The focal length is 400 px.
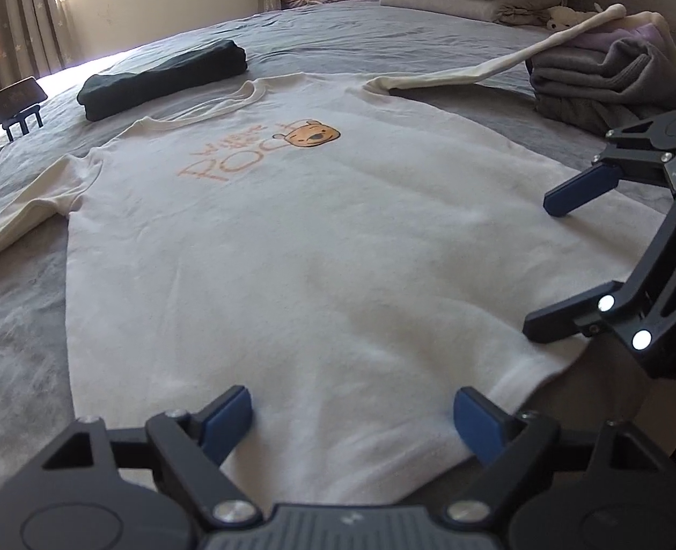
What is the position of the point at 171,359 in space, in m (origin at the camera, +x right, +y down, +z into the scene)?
(-0.077, 0.038, 0.171)

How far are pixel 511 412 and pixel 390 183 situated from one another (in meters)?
0.178

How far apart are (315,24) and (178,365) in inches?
43.94

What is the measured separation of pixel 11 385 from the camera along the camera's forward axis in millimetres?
153

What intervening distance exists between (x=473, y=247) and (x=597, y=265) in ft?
0.254

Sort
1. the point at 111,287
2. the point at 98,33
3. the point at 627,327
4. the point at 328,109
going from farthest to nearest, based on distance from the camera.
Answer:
the point at 98,33 > the point at 328,109 > the point at 111,287 > the point at 627,327

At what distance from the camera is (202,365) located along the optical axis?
16.8cm

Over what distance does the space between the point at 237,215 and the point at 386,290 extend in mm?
119

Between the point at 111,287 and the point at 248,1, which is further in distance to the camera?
the point at 248,1

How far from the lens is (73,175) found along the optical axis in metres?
0.339

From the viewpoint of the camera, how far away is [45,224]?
0.945 feet

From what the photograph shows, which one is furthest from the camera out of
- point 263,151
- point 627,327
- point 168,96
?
point 168,96

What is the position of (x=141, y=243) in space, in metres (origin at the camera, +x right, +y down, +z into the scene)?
(-0.131, -0.022, 0.245)

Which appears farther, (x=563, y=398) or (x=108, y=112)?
(x=108, y=112)

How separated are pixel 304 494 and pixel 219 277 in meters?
0.126

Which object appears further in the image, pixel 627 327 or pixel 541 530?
pixel 627 327

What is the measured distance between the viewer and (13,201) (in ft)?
1.037

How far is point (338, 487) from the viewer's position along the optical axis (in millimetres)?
126

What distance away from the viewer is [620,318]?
12.6 cm

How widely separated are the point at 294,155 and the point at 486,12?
114.7 centimetres

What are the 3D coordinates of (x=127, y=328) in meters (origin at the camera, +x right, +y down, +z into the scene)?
(-0.109, 0.026, 0.186)

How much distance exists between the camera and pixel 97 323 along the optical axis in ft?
0.616

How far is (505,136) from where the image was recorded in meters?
0.330
